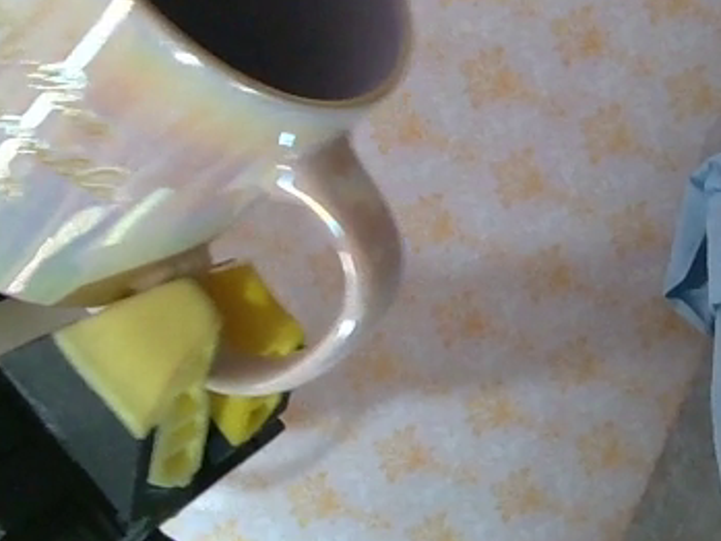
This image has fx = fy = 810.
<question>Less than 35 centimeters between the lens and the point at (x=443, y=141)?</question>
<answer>Nope.</answer>
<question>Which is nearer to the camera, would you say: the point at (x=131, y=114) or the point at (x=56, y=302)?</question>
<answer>point at (x=131, y=114)</answer>
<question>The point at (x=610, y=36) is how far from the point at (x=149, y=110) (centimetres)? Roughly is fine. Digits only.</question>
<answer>66</answer>
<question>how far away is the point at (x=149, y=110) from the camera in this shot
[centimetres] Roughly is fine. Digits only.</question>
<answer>17</answer>
